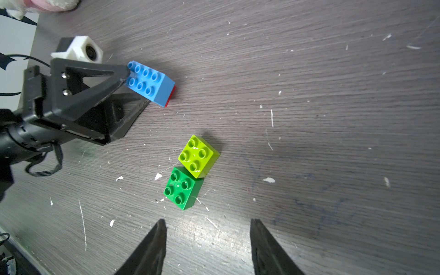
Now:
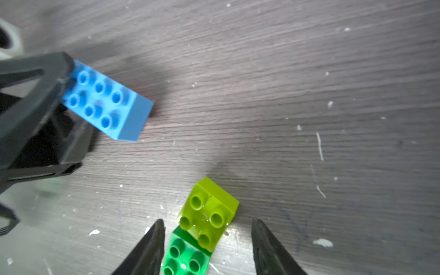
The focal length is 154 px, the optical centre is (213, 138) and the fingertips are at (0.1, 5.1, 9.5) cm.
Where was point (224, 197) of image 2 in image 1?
[209, 146]
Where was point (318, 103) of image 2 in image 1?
[273, 91]
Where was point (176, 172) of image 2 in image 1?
[183, 135]
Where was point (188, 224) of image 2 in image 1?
[184, 158]
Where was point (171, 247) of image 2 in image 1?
[171, 174]
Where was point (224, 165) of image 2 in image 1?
[213, 130]
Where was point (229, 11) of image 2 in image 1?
[228, 37]
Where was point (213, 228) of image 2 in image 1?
[199, 159]
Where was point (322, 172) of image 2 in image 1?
[272, 134]
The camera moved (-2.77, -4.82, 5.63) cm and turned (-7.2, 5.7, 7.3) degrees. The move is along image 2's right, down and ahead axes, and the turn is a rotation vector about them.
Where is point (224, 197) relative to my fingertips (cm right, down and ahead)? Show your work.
Match in image 1: (209, 146)
Lens distortion: small
Corrected for the turn = (209, 146) rotated by (7.2, -5.7, -7.3) degrees = (193, 128)
Shift in y = 128 − 197 = -69 px
Pixels from centre = 128 − 138 = -10 px
Depth = (focal length × move down − pixels from centre × move ahead) ÷ shift = (154 × (-4.82) − (-10) × 5.63) ÷ (-69) = (-742.28 − (-56.3)) ÷ (-69) = -685.98 ÷ (-69) = 9.9 cm
Right of the camera ≈ 0.7 cm
Down from the camera ≈ 3.5 cm
From the fingertips = (right, down, depth) − fingertips = (0.7, 3.5, 9.9) − (0.1, 5.1, 9.5) = (0.6, -1.6, 0.4) cm
Is that point where the fingertips would close? maybe
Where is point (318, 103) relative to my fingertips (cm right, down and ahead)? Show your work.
Match in image 1: (273, 91)
Lens distortion: small
Corrected for the turn = (273, 91) rotated by (7.2, -5.7, -7.3) degrees = (251, 64)
Shift in x = 251 − 318 = -67 px
Pixels from centre = 251 − 213 = 38 px
Depth = (focal length × move right − pixels from centre × move ahead) ÷ shift = (154 × (-2.77) − 38 × 5.63) ÷ (-67) = (-426.58 − 213.94) ÷ (-67) = -640.52 ÷ (-67) = 9.6 cm
Right of the camera = (x − centre x) × depth ÷ focal length = (318 − 213) × 9.6 ÷ 154 = 6.5 cm
Down from the camera = (y − centre y) × depth ÷ focal length = (103 − 138) × 9.6 ÷ 154 = -2.2 cm
From the fingertips = (right, down, depth) − fingertips = (6.5, -2.2, 9.6) − (0.1, 5.1, 9.5) = (6.4, -7.3, 0.1) cm
Is that point where the fingertips would close? no
